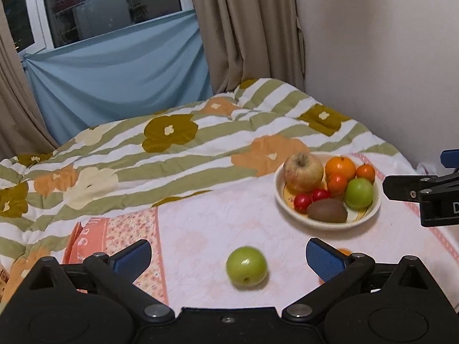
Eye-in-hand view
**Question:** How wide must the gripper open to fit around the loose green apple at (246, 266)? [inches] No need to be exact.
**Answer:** 2 in

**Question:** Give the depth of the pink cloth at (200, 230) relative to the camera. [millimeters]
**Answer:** 399 mm

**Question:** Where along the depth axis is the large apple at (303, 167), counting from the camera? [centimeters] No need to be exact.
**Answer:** 39 cm

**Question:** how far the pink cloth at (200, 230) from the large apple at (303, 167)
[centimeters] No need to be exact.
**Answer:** 20 cm

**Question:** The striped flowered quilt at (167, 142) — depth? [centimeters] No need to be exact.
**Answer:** 97 cm

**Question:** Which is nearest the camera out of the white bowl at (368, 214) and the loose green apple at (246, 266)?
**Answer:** the loose green apple

